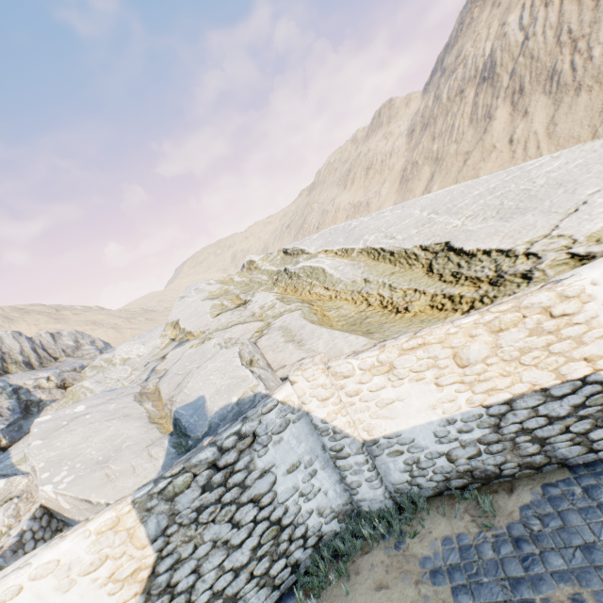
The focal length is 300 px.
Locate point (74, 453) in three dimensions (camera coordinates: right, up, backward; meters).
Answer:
(-5.06, -3.40, -6.73)

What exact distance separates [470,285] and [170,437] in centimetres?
798

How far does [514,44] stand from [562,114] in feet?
58.9

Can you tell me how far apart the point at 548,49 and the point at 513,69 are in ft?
15.5

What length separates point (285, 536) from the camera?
5340 mm

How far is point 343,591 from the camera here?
15.8 ft

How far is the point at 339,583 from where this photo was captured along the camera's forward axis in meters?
4.95

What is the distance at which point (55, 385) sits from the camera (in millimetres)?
18250

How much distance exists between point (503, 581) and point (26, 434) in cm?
1902

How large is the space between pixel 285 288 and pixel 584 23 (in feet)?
150

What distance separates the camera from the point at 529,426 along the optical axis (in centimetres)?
493

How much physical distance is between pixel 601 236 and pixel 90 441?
12.0 m

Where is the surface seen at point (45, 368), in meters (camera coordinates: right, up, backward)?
(-18.25, -4.81, -21.52)

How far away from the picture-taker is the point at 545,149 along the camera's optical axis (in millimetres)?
29844

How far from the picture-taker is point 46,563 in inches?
162

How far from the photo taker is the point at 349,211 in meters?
68.2

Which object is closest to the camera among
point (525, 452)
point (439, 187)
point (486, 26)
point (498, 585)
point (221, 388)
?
point (498, 585)

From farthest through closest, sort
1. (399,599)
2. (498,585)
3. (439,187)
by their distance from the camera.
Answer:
(439,187)
(399,599)
(498,585)

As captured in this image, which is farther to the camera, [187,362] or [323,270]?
[323,270]

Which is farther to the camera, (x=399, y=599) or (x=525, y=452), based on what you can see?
(x=525, y=452)

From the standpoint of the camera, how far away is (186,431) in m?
6.57

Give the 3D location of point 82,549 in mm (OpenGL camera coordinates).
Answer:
(-3105, -3519, -4273)

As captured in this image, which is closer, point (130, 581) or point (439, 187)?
point (130, 581)
